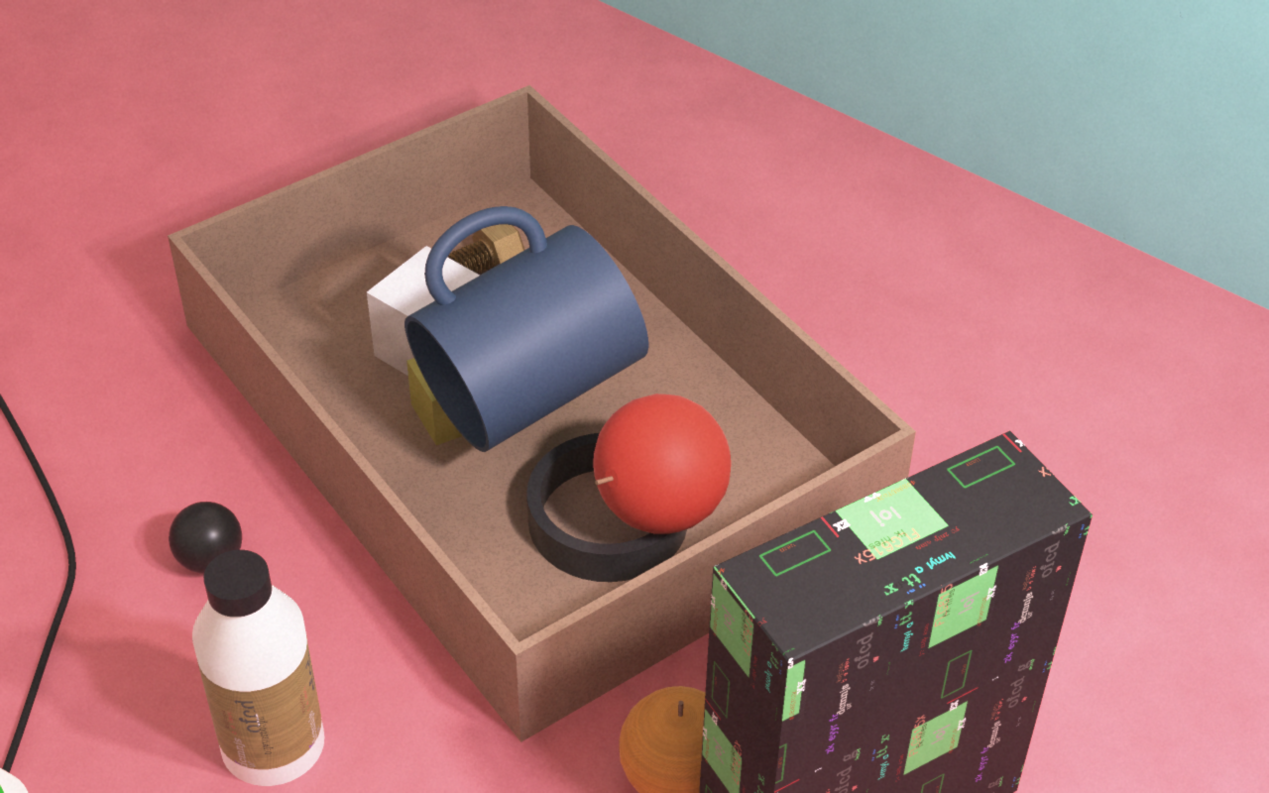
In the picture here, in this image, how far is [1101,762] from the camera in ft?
3.270

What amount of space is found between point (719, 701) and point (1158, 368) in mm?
468

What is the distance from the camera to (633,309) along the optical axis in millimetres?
1068

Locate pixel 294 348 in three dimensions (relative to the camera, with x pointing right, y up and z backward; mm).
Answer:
(-210, 30, -1198)

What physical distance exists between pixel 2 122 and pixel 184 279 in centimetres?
28.0

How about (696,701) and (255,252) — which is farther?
(255,252)

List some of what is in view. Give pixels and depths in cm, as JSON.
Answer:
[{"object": "box", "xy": [895, 635], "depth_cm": 80.6}, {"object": "bottle", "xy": [257, 672], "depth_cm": 91.5}]

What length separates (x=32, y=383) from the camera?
3.869 feet

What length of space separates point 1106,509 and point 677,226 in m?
0.303

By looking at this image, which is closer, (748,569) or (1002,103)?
(748,569)

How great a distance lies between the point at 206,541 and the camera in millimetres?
1050

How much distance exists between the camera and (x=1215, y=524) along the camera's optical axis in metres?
1.109

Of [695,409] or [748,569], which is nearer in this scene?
[748,569]

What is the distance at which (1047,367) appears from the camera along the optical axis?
119.7 centimetres

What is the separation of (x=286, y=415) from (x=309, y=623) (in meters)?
0.129

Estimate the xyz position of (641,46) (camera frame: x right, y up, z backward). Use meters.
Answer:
(0.005, 0.258, -1.426)

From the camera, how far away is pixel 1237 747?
3.293ft

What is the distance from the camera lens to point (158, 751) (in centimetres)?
99.6
